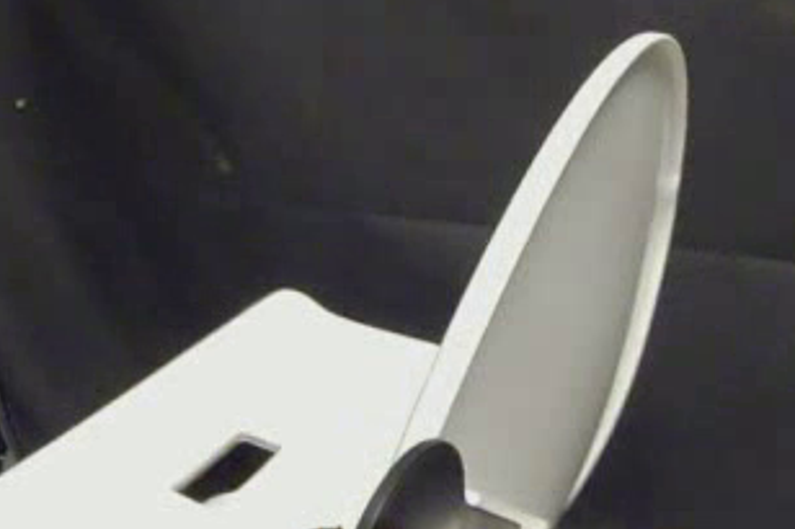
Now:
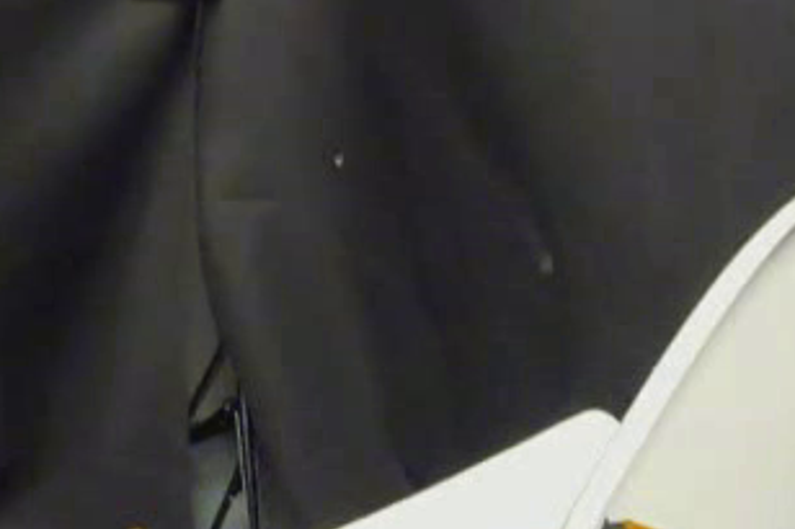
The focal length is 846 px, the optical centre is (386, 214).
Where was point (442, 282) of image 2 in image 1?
[134, 206]
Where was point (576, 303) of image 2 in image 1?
[255, 194]
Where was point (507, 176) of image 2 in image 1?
[171, 94]
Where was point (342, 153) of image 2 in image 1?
[17, 99]
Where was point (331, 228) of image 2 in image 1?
[22, 174]
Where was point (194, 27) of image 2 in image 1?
out of view
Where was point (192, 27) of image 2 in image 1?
out of view
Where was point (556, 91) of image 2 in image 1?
[201, 6]
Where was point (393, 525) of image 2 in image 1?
[105, 414]
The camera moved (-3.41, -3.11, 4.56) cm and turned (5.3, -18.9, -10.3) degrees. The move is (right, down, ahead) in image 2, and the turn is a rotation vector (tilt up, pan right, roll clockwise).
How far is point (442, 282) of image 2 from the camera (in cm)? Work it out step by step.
In image 1: (134, 206)
Lens distortion: too large to triangulate
Depth ≈ 94.8 cm
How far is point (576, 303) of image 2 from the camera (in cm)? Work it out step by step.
In image 1: (255, 194)
Lens distortion: too large to triangulate
Depth ≈ 80.6 cm
